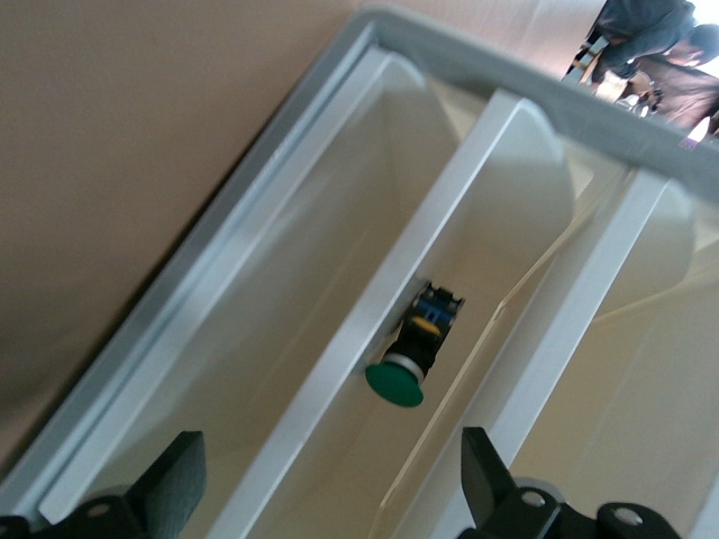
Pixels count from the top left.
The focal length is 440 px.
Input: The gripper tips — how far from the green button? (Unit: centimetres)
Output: 12.2
